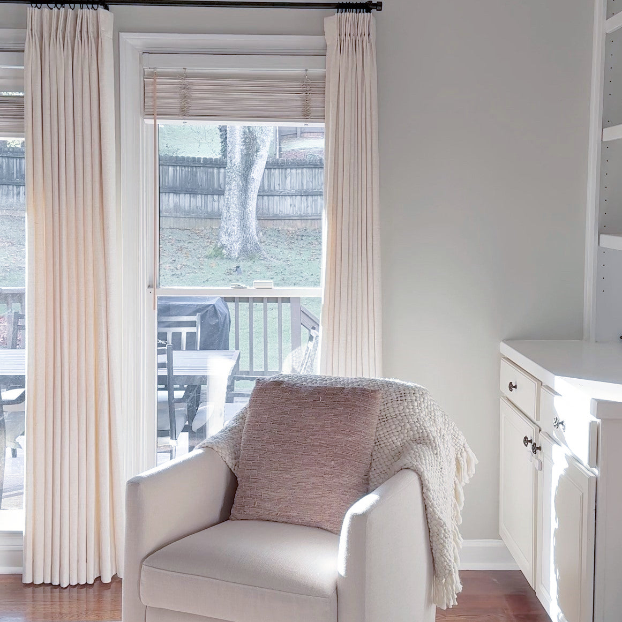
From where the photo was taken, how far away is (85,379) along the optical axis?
2.79 metres

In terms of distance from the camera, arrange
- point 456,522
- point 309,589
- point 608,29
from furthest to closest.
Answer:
point 608,29, point 456,522, point 309,589

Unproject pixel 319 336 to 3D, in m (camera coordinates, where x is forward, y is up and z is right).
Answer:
(2.93, -0.11, 0.03)

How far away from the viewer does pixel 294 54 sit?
2.81m

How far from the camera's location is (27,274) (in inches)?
109

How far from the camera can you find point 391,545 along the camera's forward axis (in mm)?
1760

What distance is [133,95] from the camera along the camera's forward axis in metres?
2.84

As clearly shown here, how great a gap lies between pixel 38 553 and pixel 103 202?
4.59ft

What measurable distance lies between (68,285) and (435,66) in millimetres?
1674

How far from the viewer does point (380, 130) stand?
283cm

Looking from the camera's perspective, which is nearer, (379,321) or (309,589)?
(309,589)

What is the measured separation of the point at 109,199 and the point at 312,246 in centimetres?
83

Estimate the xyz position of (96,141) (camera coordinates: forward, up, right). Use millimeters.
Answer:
(2751, 656, -829)

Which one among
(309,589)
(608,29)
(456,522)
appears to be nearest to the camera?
(309,589)

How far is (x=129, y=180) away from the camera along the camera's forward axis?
2.86 m

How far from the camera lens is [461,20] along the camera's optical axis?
9.12 ft

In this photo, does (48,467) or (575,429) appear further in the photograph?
(48,467)

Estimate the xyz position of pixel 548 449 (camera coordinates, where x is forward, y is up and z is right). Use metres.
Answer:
(2.19, -0.43, 0.73)

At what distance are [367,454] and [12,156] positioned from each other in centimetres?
193

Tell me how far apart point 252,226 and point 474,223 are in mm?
902

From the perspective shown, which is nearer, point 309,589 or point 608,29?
point 309,589

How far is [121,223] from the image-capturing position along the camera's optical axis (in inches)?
113

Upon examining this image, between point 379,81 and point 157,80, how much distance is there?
88cm
